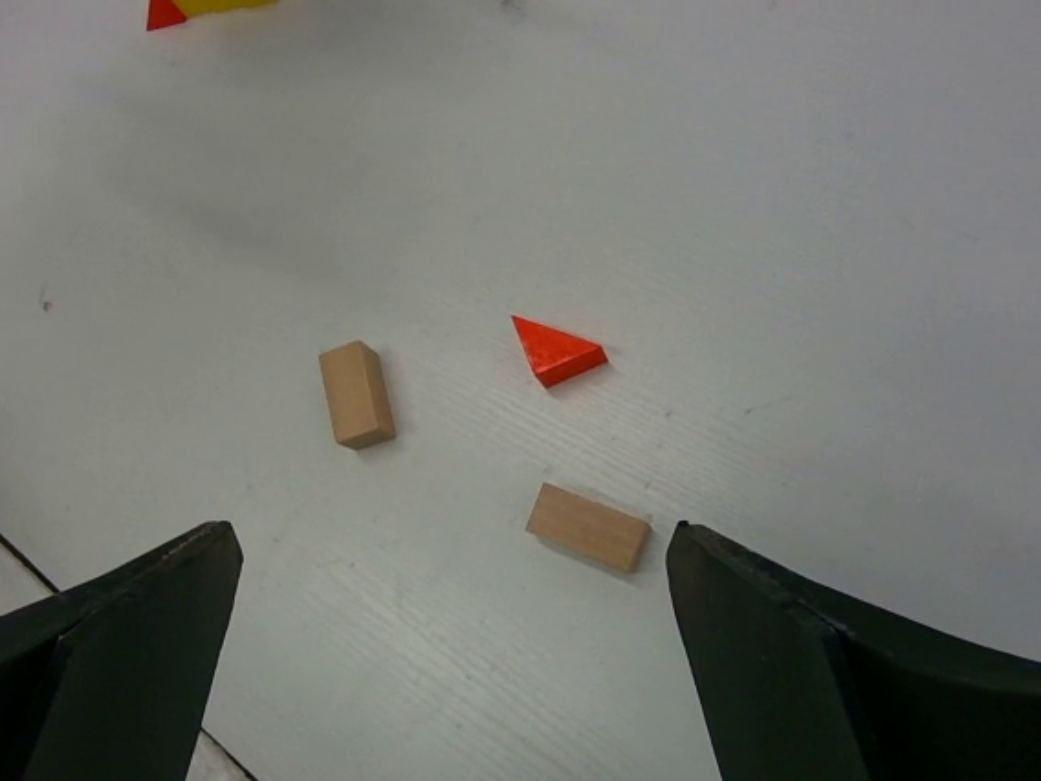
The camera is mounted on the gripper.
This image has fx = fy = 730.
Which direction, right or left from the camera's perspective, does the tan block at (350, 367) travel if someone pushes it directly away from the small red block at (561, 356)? Left.
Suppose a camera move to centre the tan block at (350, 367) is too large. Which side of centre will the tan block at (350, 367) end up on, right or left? Right.
